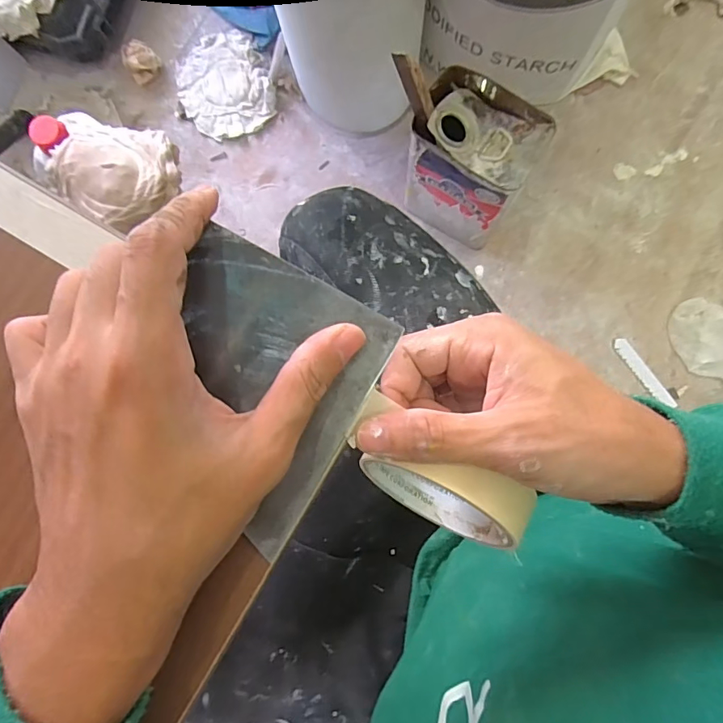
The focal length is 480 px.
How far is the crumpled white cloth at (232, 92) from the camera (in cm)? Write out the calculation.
Endpoints: (230, 29), (230, 139)
Real size ≈ 19.0 cm
Apparent size = 139 − 29 = 110 px
Distance = focal length × real size / apparent size = 480 × 19.0 / 110 = 82.9 cm
